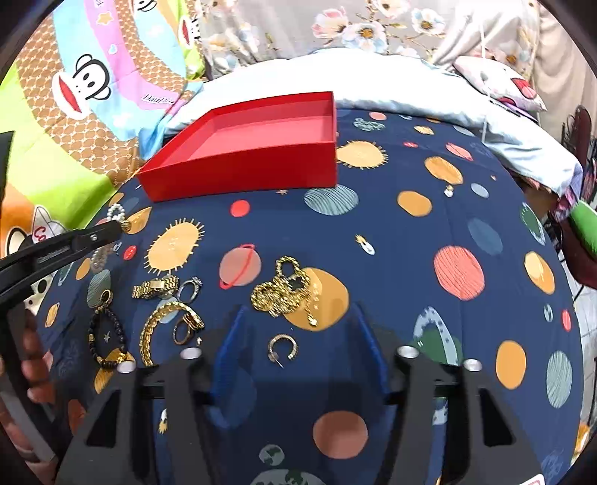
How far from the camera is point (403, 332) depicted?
12.8 cm

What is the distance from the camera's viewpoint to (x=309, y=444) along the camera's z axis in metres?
0.094

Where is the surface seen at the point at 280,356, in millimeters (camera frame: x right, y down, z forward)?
(-12, 64, 130)

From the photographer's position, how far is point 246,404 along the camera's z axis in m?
0.112

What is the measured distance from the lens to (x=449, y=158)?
251 millimetres

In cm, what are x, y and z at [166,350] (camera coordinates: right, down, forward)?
(-9.7, 7.2, 13.6)

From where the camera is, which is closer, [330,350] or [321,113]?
[330,350]

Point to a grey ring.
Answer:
[190, 287]

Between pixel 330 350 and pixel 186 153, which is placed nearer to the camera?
pixel 330 350

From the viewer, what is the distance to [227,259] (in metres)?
0.183

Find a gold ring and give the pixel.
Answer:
[188, 328]

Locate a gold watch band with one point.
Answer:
(154, 287)

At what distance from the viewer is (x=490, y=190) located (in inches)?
8.01

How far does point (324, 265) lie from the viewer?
168mm

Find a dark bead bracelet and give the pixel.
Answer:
(106, 336)

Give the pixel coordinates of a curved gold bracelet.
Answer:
[148, 330]

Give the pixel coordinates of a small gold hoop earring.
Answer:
(283,349)

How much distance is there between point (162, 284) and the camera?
0.162 meters

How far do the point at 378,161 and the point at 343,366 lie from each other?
225 mm

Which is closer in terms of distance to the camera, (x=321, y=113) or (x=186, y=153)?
(x=186, y=153)

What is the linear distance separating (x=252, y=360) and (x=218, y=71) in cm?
135.2

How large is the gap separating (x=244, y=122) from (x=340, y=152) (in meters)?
0.233

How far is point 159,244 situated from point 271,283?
0.442 feet
